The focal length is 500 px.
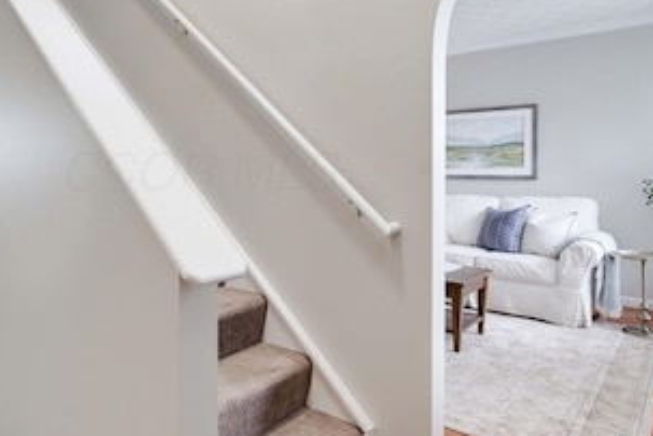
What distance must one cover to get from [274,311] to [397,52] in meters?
1.17

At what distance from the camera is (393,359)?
1996 mm

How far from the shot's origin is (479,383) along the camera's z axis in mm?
3290

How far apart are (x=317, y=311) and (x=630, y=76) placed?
14.8ft

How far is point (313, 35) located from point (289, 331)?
1.23 metres

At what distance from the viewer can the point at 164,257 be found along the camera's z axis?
104 cm

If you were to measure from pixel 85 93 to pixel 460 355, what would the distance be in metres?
3.13

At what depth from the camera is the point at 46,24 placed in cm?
139

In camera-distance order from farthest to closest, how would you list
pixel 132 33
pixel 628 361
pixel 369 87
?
1. pixel 628 361
2. pixel 132 33
3. pixel 369 87

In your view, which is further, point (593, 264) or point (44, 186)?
point (593, 264)

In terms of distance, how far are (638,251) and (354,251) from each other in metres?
4.13

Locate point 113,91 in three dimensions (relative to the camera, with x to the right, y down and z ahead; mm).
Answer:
(-622, -364, 1302)

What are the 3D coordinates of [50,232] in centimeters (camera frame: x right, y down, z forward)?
(-84, 5, 135)

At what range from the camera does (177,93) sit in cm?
233

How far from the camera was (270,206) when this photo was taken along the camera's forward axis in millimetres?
2187

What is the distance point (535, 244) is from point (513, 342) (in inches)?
45.9

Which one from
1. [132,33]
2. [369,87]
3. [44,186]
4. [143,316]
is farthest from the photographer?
[132,33]

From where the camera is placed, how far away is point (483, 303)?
4.19 m

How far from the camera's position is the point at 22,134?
1.41 m

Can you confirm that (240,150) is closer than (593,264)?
Yes

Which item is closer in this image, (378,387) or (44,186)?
(44,186)

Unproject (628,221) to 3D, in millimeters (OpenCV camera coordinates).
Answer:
(2607, -30, 5511)

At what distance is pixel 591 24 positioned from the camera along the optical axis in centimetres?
535
